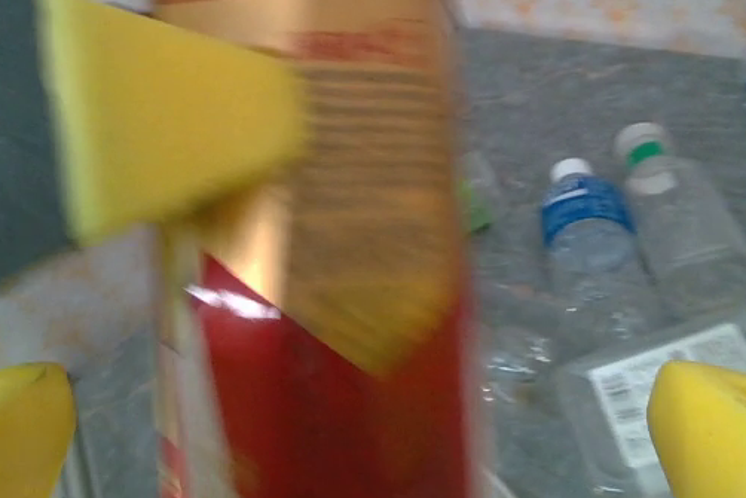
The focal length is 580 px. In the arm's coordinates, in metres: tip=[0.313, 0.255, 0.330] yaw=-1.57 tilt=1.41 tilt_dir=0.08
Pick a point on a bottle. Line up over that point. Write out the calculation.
Bottle: pixel (697, 250)
Going straight down, the gripper lands at: (378, 408)
Offset right in the picture ≈ 0.109 m
Offset up in the picture ≈ 0.213 m
Picture right, in the arm's axes = (cos(yaw), sin(yaw)) = (cos(-1.57), sin(-1.57)) = (0.001, -1.000)
Picture up, in the arm's axes = (-sin(yaw), cos(yaw)) = (1.000, 0.001)
Move = offset right × picture right + offset up × picture up = 0.109 × (0.001, -1.000) + 0.213 × (1.000, 0.001) = (0.213, -0.109) m
Target = tip + move = (0.313, 0.255) + (0.213, -0.109) = (0.526, 0.146) m
Length of the move = √(0.213² + (-0.109)²) = 0.239 m
Lined up before the move (within 0.02 m)? 0.239 ≥ 0.02, so no
